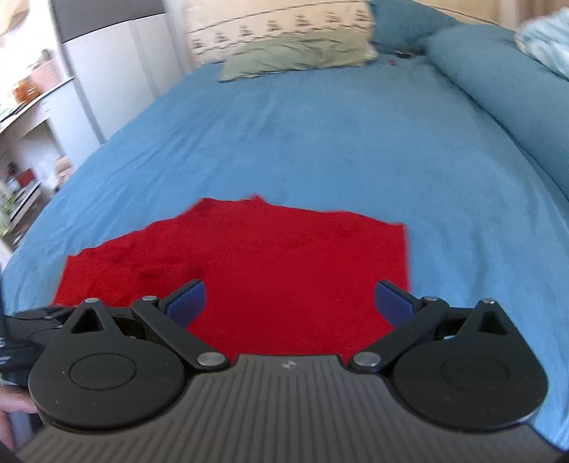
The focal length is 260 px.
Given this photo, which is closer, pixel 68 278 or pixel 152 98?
pixel 68 278

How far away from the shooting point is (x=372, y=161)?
0.425m

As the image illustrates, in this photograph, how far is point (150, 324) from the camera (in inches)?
2.79

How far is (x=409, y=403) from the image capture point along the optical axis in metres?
0.041

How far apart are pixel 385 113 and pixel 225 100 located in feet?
1.660

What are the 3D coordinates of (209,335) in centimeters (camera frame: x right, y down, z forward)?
(-8.4, 11.6, 25.6)

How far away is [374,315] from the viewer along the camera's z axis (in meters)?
0.241

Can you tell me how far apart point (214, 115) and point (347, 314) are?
25.74 inches

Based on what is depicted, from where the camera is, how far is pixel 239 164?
48.3 cm

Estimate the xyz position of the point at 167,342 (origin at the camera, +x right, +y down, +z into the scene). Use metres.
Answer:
(-0.034, 0.033, 0.064)

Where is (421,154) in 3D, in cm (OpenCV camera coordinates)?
(23.6, -12.7, 41.9)

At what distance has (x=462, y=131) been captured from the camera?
1.461 feet

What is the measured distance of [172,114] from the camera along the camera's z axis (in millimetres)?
778

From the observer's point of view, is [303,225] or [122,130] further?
[122,130]

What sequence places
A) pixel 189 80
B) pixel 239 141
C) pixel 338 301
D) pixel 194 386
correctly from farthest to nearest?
pixel 189 80
pixel 239 141
pixel 338 301
pixel 194 386

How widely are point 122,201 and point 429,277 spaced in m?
0.551

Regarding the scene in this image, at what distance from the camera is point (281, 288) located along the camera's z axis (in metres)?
0.283

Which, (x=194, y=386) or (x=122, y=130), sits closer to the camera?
(x=194, y=386)

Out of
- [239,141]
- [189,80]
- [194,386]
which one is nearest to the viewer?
[194,386]

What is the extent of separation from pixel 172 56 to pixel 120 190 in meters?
1.286

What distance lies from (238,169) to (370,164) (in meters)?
0.234

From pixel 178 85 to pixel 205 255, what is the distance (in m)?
1.077

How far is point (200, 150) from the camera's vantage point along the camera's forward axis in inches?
21.73
